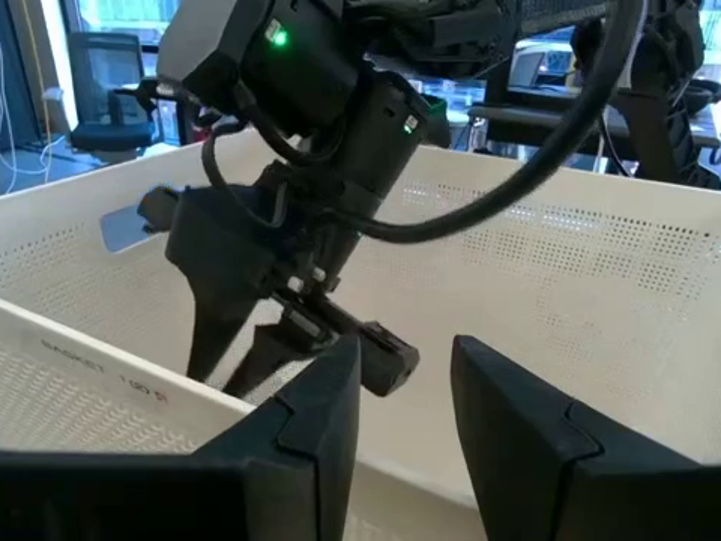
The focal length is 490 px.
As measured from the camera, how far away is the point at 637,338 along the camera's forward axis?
0.36 m

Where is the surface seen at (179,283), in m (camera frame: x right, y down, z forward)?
(-0.135, 0.010, 0.358)

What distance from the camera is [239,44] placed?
0.19 m

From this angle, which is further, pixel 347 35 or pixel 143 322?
pixel 143 322

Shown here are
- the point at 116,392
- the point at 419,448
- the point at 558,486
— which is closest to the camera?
the point at 558,486

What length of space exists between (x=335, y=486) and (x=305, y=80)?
0.17 metres

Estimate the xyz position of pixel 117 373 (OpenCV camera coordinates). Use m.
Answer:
(-0.074, 0.031, 0.144)

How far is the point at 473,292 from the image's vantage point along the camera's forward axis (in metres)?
0.40

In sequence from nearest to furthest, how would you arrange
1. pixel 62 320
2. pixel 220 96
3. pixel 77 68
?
1. pixel 220 96
2. pixel 62 320
3. pixel 77 68

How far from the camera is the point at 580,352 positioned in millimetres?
380

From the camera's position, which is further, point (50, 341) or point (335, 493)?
point (50, 341)

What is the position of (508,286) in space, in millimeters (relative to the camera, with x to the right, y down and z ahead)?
(116, 12, 386)

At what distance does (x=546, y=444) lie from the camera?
0.202ft

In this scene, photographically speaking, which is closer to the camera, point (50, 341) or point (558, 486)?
point (558, 486)

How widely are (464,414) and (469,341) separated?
0.050 ft

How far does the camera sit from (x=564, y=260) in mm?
363

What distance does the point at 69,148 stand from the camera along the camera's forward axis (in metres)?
3.77

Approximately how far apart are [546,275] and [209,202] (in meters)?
0.26

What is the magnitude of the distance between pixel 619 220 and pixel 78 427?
1.126 feet

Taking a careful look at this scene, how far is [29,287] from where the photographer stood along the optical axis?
26.1 centimetres

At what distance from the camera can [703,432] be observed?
28.7 cm

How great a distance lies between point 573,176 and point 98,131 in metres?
3.55

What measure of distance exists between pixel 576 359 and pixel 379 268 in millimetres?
174
